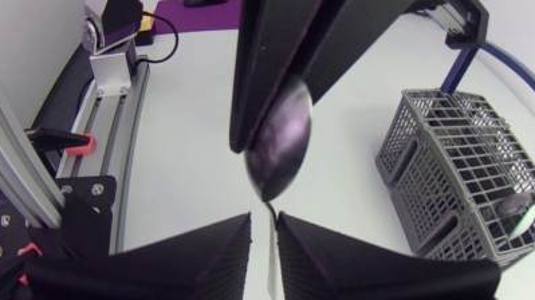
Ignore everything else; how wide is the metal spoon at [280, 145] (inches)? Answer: 0.6in
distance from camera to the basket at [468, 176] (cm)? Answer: 24.4cm
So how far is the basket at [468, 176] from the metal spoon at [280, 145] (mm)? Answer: 250mm
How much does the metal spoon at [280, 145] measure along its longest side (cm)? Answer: 3.1cm
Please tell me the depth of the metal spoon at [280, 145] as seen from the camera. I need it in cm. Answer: 8.2cm
